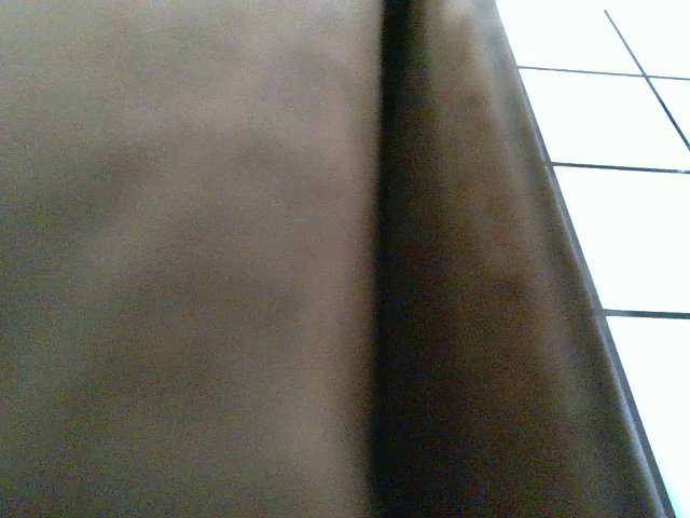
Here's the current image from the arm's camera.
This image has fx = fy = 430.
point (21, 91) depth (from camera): 22.8 centimetres
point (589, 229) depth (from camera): 23.0 centimetres
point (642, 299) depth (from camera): 20.8 centimetres
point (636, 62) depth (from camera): 32.7 centimetres
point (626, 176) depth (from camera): 25.5 centimetres
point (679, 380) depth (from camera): 18.6 centimetres
